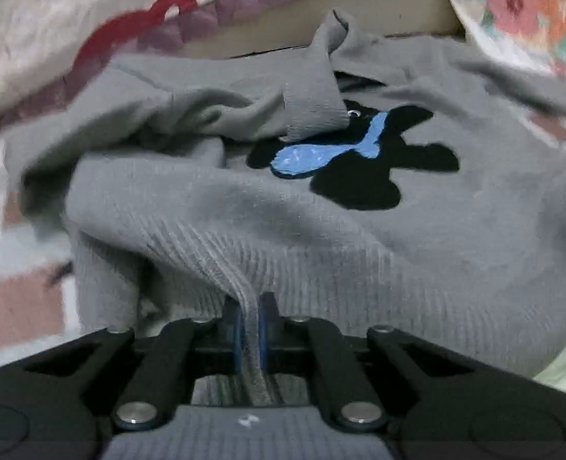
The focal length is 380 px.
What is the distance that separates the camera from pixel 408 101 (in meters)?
0.40

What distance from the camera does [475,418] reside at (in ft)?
0.19

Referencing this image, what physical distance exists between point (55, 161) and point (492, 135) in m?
0.42

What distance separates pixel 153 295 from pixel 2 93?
0.41 meters

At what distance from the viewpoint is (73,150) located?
264 mm

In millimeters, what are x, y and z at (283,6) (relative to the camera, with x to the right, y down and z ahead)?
(7, -332, 502)

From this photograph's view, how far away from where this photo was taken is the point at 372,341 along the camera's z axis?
95 millimetres

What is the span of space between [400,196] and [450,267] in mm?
75

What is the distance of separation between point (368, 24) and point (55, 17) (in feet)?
1.63

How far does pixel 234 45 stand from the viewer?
519 millimetres

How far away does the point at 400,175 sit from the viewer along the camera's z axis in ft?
1.00

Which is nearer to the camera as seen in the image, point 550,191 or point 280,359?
point 280,359

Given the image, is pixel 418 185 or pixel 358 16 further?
pixel 358 16

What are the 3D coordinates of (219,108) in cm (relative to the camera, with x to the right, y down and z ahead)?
(-5.4, -10.5, 31.6)

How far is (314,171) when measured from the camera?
0.31m

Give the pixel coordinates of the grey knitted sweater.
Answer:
(345, 224)

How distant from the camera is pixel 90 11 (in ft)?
1.29

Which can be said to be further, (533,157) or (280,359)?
(533,157)
